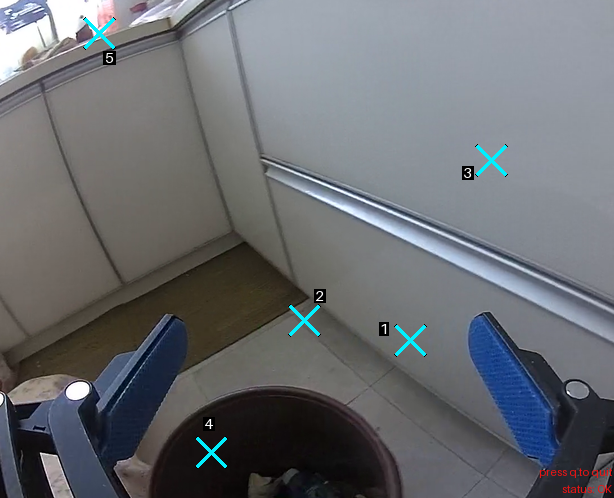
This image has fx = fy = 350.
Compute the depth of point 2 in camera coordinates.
~862 mm.

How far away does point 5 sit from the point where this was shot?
~1052 mm.

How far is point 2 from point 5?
~1386 mm.

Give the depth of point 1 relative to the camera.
~511 mm.

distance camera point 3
~256 mm.

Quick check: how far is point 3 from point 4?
~441 mm.

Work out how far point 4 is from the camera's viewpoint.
~367 mm.

